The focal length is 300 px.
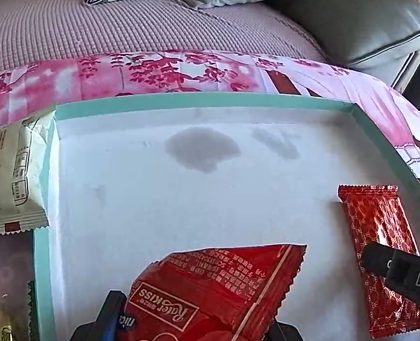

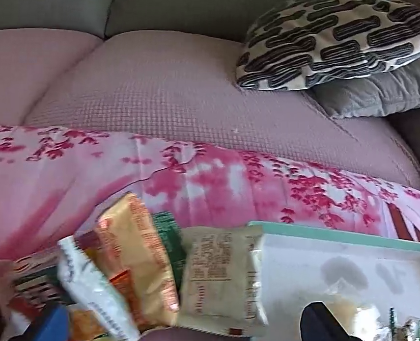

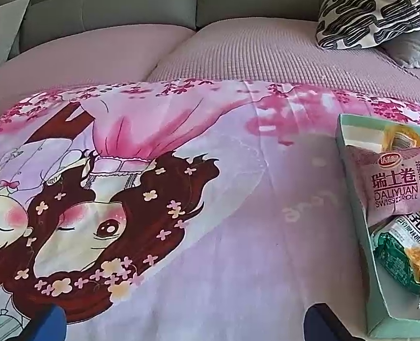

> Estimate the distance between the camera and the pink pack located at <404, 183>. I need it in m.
The pink pack located at <404, 183> sits about 0.18 m away.
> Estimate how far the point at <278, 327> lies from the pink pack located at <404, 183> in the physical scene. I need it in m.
roughly 0.13 m
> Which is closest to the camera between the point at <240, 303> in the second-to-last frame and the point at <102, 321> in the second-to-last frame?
The point at <102, 321> in the second-to-last frame, I think.
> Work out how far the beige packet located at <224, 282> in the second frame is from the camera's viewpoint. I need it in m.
Close to 0.19 m.
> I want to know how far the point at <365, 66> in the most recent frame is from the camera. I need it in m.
Estimated at 0.49 m.
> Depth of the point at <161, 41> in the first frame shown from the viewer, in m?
0.36 m, roughly.
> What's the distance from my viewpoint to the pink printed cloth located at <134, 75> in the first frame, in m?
About 0.28 m from the camera.
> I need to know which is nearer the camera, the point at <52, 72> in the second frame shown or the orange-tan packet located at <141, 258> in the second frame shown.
The orange-tan packet located at <141, 258> in the second frame shown is closest.
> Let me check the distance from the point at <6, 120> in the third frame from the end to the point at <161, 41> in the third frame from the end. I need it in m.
Best guess: 0.22 m.
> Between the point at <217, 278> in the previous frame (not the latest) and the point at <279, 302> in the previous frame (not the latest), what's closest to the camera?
Pretty sure it's the point at <217, 278> in the previous frame (not the latest).
